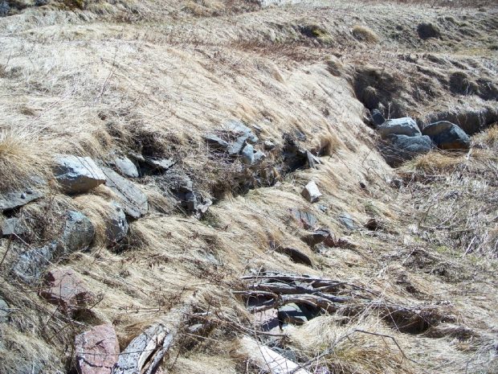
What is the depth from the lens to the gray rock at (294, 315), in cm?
542.2
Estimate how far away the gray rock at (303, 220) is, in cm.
746.1
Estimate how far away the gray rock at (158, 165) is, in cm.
646.9
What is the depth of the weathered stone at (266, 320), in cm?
524.6
